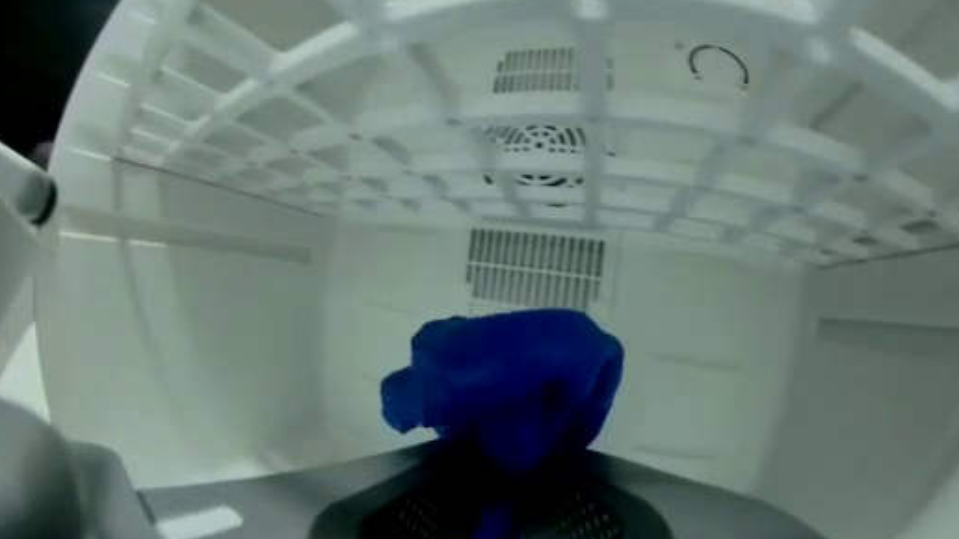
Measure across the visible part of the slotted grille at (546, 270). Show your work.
Real size ≈ 8.9 cm
Edges: (468, 265), (603, 275)
Apparent size = √((603 − 468)² + (275 − 265)²) = 135 px
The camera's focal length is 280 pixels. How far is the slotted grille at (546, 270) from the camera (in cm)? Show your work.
Distance = focal length × real size / apparent size = 280 × 8.9 / 135 = 18.5 cm
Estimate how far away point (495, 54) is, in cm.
18.1
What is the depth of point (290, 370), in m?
0.194
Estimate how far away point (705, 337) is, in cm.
14.7
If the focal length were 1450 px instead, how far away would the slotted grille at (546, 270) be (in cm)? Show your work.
Distance = focal length × real size / apparent size = 1450 × 8.9 / 135 = 95.6 cm
